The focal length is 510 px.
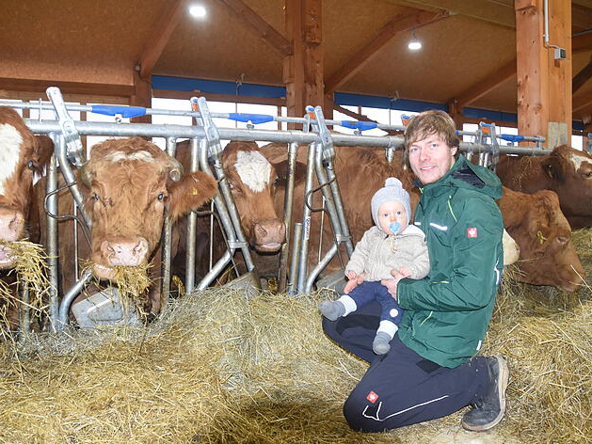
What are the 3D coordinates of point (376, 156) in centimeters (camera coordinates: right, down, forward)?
(80, -65, 506)

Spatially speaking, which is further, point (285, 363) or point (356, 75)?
point (356, 75)

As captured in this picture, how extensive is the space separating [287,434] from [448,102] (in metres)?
19.7

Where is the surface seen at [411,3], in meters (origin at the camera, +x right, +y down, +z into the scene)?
(2.26, -4.28, 9.94)

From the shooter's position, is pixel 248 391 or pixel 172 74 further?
pixel 172 74

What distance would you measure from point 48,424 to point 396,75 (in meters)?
17.1

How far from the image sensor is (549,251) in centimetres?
456

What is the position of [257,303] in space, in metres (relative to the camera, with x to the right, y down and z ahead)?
(-0.27, 0.56, 3.52)

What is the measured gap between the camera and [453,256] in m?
2.54

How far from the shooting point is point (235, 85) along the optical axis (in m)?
15.8

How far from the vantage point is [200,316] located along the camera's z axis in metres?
3.24

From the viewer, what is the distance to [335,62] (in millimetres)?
15274

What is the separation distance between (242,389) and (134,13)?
1132 centimetres

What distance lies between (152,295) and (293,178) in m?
1.45

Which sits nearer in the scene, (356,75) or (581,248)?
(581,248)

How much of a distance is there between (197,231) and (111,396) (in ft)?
8.75

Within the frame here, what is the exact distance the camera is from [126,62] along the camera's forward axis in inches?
534

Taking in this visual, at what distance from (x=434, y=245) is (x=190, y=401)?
4.74 feet

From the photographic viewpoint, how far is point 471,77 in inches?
731

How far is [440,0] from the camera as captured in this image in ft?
32.1

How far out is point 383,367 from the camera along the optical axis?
2516 mm

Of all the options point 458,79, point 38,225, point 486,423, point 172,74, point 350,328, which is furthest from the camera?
point 458,79

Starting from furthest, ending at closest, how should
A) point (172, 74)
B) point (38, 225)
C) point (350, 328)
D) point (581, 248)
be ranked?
point (172, 74) > point (581, 248) > point (38, 225) > point (350, 328)
